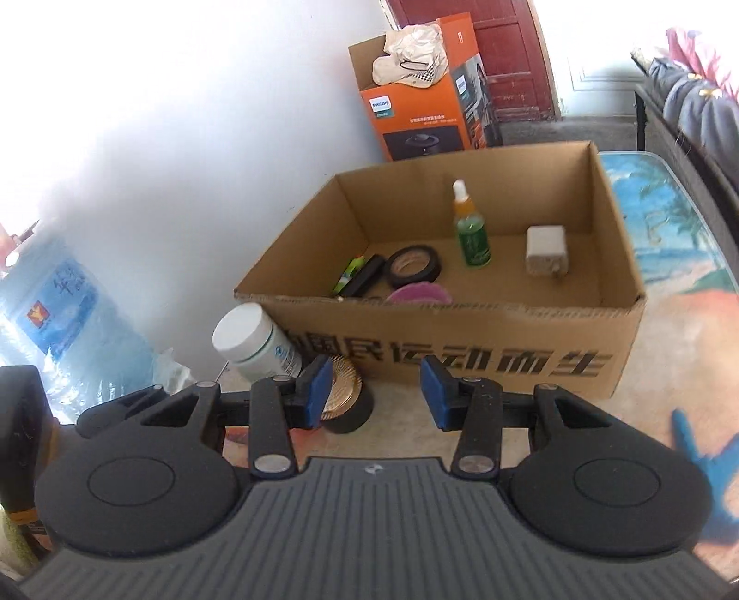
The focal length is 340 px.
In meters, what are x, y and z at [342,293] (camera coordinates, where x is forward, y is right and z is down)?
(0.393, -0.037, 0.010)

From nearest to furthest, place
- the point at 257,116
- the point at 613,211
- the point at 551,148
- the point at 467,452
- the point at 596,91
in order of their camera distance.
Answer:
the point at 467,452 → the point at 613,211 → the point at 551,148 → the point at 257,116 → the point at 596,91

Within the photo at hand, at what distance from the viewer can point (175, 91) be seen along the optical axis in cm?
75.7

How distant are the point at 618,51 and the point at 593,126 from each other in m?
0.49

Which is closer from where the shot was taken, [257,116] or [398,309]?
[398,309]

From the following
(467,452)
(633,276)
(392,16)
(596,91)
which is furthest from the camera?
(392,16)

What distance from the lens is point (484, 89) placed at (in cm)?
135.7

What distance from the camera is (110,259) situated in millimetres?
673

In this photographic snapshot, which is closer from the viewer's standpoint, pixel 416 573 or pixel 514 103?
pixel 416 573

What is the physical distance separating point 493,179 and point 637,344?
222mm

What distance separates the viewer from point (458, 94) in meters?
1.15

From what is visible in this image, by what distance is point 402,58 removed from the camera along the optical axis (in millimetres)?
1207

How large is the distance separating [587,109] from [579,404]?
2133 mm

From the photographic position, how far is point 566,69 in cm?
142.7

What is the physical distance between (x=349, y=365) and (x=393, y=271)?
0.15 m

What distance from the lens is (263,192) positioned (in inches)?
42.36

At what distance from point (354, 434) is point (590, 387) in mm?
191

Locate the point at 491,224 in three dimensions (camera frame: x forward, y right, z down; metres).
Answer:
(0.384, 0.134, -0.070)

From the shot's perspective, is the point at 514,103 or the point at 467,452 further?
the point at 514,103

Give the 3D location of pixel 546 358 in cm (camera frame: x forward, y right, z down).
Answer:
(19.3, 10.5, 4.6)

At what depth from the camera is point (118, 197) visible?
2.214ft

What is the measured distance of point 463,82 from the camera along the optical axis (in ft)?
3.84

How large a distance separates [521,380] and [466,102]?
1.28 m
